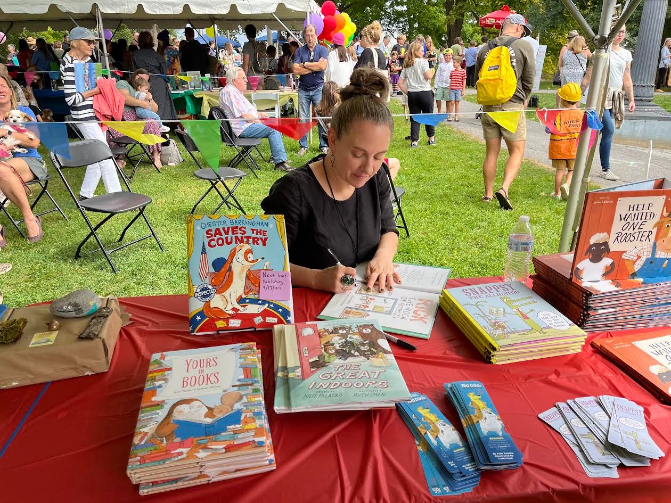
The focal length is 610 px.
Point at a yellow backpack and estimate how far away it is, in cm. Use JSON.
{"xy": [497, 75], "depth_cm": 478.6}
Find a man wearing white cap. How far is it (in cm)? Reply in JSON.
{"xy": [514, 103], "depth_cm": 495.2}
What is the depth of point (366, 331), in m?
2.01
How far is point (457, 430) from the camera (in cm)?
177.3
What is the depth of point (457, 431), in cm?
176.9
